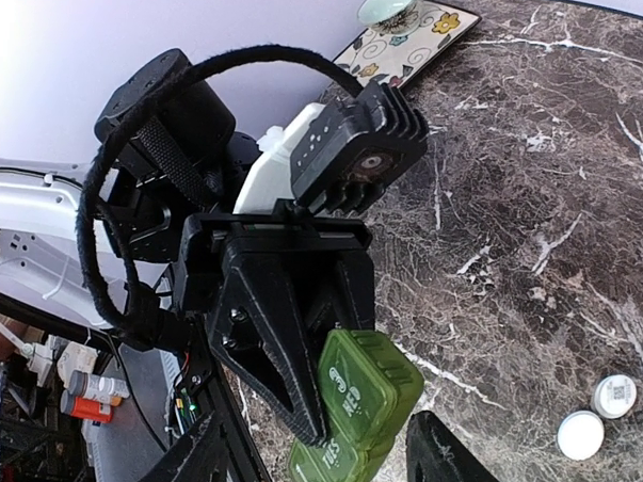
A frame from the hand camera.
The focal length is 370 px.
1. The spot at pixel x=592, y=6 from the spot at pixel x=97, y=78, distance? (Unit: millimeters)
732 mm.
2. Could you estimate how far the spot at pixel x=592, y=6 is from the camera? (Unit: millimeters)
324 mm.
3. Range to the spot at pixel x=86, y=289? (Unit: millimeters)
379 mm.
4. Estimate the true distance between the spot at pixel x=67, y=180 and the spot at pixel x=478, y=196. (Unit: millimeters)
373 mm.
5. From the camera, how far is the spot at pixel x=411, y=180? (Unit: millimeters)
408 mm.
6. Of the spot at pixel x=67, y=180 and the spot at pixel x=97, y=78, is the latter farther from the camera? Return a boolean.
True
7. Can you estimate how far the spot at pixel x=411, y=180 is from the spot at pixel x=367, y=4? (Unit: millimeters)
350 mm.
